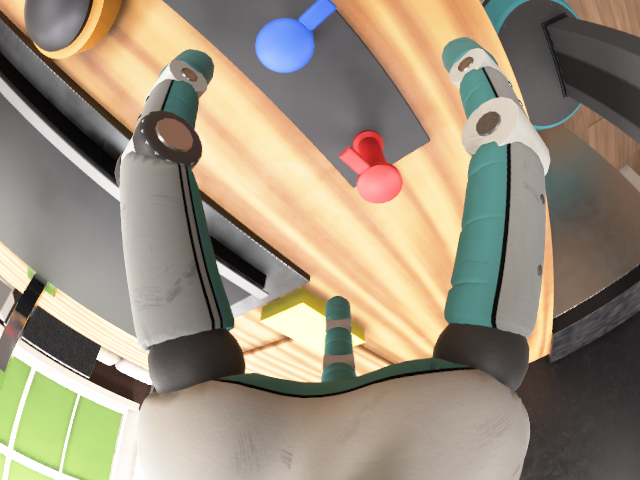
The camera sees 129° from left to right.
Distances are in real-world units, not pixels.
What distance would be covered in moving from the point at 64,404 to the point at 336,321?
208.5 cm

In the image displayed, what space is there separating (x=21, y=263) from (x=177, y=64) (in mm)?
835

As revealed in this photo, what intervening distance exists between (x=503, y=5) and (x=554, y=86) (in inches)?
14.17

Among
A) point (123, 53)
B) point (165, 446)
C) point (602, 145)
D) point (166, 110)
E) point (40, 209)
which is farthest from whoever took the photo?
point (602, 145)

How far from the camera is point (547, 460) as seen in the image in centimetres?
60.2

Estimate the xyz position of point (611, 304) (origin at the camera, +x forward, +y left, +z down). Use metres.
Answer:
(0.533, -0.906, 0.201)

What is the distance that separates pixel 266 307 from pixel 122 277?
0.841 ft

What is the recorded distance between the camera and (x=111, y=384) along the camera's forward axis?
144.6 cm

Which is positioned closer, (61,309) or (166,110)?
(166,110)

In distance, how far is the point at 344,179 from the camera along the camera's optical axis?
306 millimetres

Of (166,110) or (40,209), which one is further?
(40,209)

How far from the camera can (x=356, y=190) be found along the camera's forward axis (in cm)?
31.6

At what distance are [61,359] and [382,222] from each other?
1.52 meters

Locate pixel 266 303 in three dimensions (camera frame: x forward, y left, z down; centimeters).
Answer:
(48.0, 9.3, 11.0)

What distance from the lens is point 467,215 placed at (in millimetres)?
52

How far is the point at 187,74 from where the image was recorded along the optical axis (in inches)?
2.86

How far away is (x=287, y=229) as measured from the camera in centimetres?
35.9

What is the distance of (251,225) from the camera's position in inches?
13.98

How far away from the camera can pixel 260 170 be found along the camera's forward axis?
299 mm

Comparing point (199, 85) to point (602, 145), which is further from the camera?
point (602, 145)

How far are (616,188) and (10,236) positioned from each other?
1776 mm

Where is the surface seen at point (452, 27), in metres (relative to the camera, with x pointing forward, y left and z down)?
(0.185, -0.118, -0.190)

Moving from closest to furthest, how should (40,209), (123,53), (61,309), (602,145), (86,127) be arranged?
(123,53), (86,127), (40,209), (61,309), (602,145)
